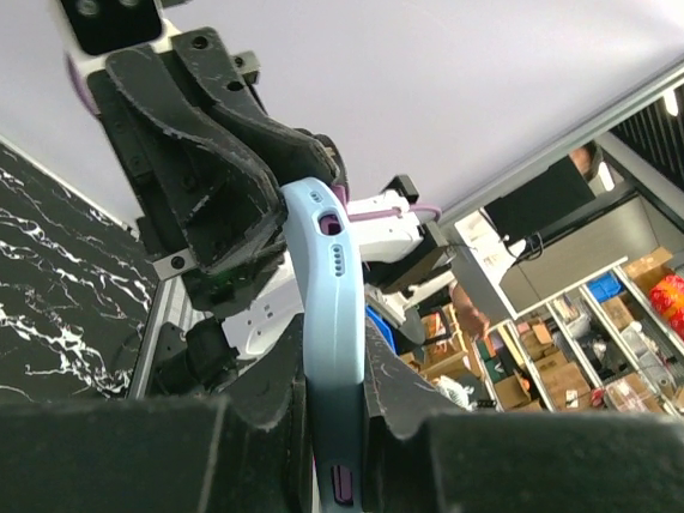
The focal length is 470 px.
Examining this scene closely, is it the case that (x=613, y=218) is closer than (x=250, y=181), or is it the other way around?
(x=250, y=181)

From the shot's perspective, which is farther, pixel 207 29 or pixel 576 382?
pixel 576 382

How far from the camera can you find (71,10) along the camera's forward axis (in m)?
0.206

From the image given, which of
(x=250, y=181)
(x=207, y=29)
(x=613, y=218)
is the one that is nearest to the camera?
(x=250, y=181)

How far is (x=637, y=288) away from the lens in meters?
3.676

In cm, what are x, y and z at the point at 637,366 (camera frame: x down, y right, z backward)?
(82.0, 221.4, -342.8)

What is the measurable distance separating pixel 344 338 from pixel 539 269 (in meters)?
4.582

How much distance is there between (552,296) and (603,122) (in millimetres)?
3489

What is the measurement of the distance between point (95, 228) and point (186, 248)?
0.609m

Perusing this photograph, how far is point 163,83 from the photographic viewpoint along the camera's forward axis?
0.190m

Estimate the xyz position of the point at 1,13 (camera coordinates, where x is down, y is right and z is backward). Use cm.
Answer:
(-31.8, -44.6, -61.6)

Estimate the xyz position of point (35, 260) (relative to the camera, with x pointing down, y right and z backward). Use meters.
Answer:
(0.005, -0.394, -0.599)

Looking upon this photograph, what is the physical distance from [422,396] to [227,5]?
0.693 metres

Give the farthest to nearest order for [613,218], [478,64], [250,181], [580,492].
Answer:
1. [613,218]
2. [478,64]
3. [250,181]
4. [580,492]

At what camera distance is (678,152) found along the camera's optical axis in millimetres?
3858

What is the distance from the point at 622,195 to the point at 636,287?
1.032m

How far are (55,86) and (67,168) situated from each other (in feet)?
0.394

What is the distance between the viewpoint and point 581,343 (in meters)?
3.797

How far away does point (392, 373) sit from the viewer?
0.094 meters

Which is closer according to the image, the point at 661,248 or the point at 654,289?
the point at 654,289

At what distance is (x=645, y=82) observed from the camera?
79.0 cm

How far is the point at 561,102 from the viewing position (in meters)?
0.800

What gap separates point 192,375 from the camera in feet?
2.033
